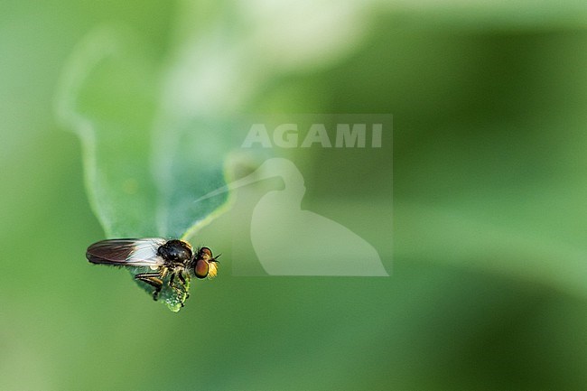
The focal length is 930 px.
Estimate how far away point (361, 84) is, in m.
0.056
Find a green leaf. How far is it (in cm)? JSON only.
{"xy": [140, 144], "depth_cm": 5.7}
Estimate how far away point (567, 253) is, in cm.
5.3
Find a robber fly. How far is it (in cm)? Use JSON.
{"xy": [157, 260], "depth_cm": 5.8}
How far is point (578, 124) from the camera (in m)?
0.057
